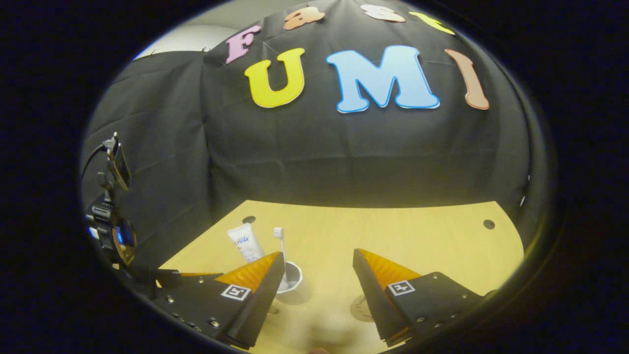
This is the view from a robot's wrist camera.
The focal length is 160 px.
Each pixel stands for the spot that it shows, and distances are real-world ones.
> Compute the norm of the vector from point (271, 178) to point (328, 168).
Around 295 mm.
> Give an estimate of the distance between point (393, 163) and point (399, 100).
Around 241 mm.
> If I'm looking through this camera, how far away is point (271, 178)?
Around 760 mm.
> which one closer to camera, point (399, 100) or point (338, 162)?
Point (399, 100).
> Who's closer to the camera, point (410, 210) or point (328, 168)?
Point (410, 210).
> Range to point (262, 171)?
Around 764 mm.
